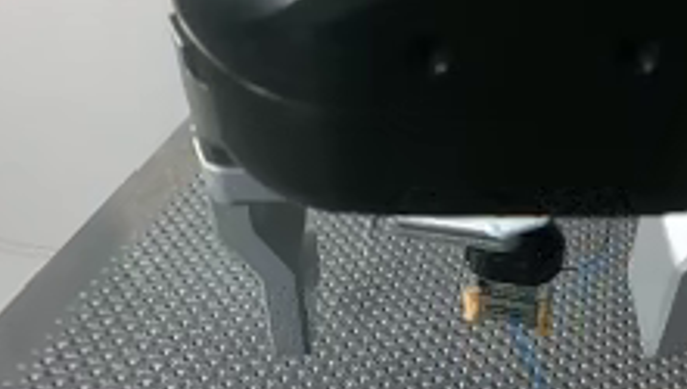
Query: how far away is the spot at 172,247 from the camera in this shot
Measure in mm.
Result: 902
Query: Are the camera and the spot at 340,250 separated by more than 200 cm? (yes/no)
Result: no
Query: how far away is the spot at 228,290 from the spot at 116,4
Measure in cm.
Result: 93.7
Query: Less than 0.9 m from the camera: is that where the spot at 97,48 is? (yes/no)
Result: no
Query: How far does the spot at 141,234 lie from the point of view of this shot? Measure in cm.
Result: 91.5
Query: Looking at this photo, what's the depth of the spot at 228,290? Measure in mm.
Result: 848
